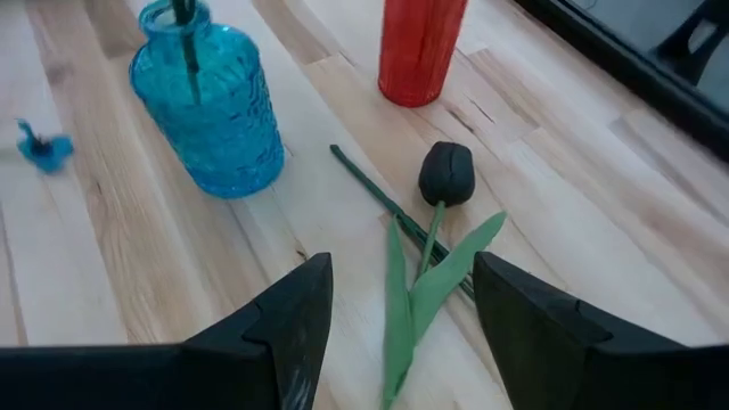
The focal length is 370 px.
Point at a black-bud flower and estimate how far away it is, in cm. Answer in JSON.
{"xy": [445, 172], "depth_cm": 22.2}
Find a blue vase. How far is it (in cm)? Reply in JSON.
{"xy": [211, 108], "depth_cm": 17.4}
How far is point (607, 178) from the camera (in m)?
0.263
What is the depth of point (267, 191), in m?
0.244
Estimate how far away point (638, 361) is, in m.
0.048
